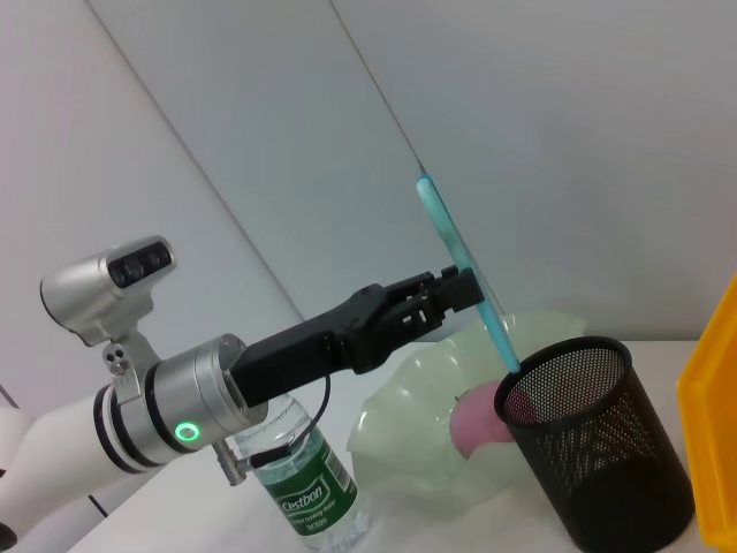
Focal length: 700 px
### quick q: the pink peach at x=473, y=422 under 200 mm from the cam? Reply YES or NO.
NO

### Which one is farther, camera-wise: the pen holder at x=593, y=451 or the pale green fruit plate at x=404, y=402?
the pale green fruit plate

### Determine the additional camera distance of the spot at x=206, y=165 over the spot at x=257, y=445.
439 mm

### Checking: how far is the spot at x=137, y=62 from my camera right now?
926 mm

